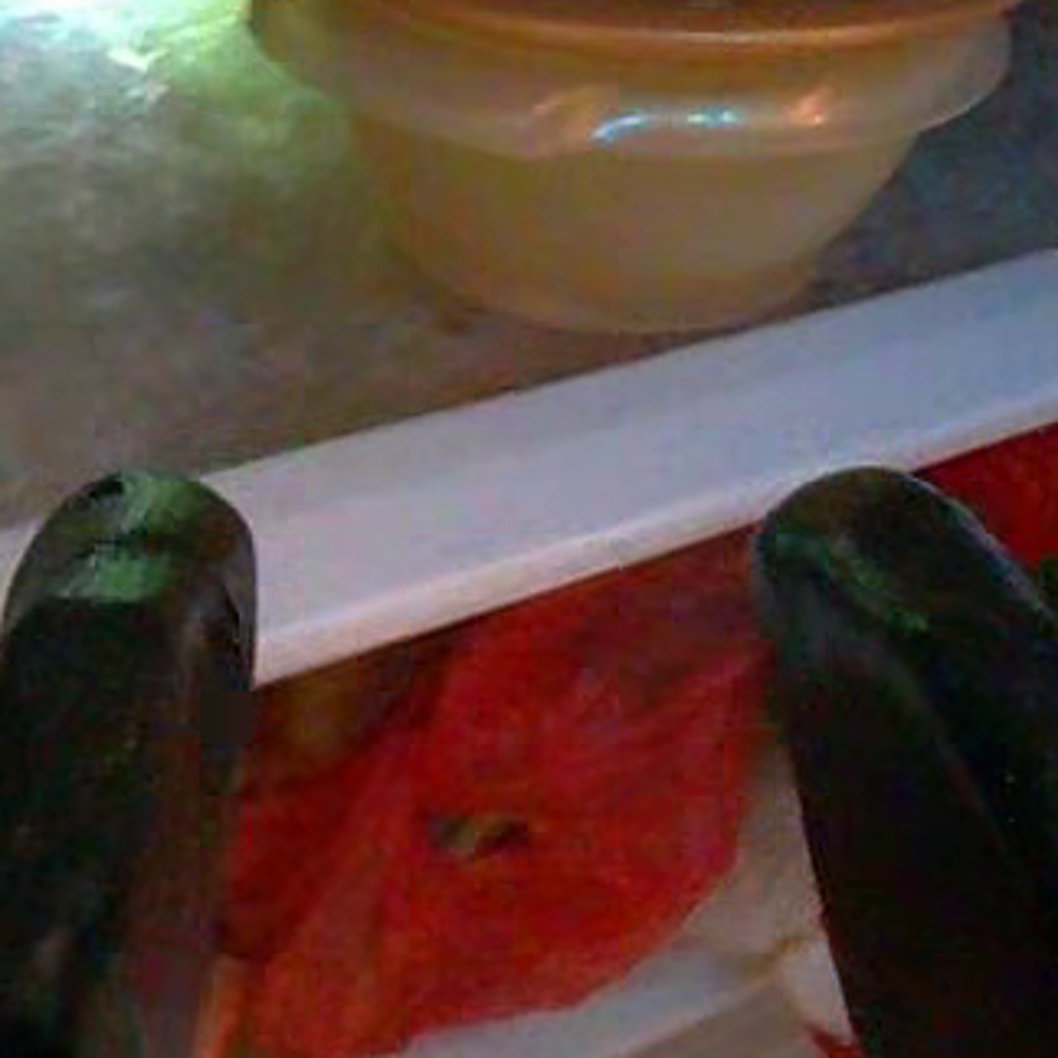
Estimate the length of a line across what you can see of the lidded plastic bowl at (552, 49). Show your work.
Real size ≈ 12.4 cm
Edges: (255, 5), (961, 111)
Size in pixels = √((961 − 255)² + (111 − 5)²) = 714 px
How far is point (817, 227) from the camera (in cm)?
23.3
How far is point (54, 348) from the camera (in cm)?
21.6
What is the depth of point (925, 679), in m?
0.07
